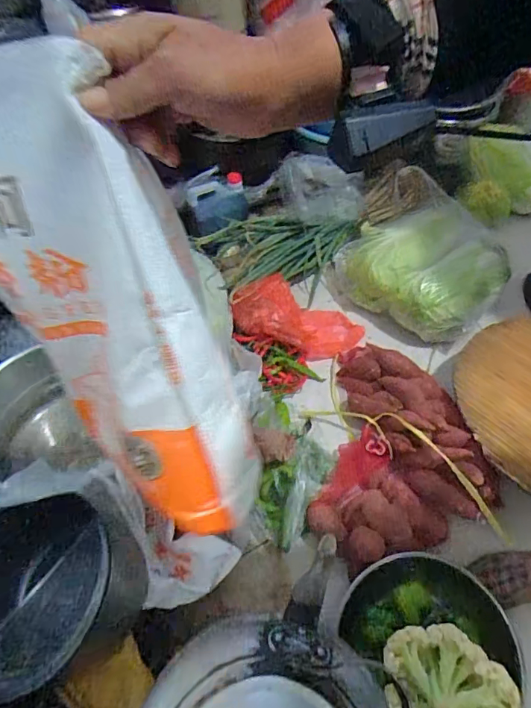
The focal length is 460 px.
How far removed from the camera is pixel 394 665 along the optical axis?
70.3 centimetres

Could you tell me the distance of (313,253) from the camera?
125.5 cm

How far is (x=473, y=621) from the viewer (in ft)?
2.595

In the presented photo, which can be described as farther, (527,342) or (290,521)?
(527,342)

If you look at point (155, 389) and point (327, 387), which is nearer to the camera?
point (155, 389)

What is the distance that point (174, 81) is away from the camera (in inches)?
9.66

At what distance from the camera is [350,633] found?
790 mm

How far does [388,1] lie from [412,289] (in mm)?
886

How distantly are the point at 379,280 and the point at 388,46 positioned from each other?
891mm

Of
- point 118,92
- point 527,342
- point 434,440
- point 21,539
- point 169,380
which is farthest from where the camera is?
point 527,342

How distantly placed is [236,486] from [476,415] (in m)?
0.657

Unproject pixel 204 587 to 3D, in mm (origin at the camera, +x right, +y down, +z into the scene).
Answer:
(-87, 342, 695)

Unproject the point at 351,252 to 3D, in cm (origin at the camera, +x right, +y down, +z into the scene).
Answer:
(24.4, -28.5, 127.6)

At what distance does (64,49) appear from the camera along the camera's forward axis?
0.246 m

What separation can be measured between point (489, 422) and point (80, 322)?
0.803 metres

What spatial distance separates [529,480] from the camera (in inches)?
32.97

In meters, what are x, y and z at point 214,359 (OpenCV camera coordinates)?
(-0.042, 0.004, 0.389)

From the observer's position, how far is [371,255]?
1.157 meters

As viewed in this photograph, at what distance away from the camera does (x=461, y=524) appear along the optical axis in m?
0.841

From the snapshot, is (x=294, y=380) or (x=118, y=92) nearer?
(x=118, y=92)

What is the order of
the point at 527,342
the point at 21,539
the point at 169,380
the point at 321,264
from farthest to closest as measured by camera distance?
the point at 321,264 > the point at 527,342 > the point at 21,539 > the point at 169,380

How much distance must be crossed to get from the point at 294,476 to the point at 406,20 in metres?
0.778

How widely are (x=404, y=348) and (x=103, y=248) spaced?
3.124 ft
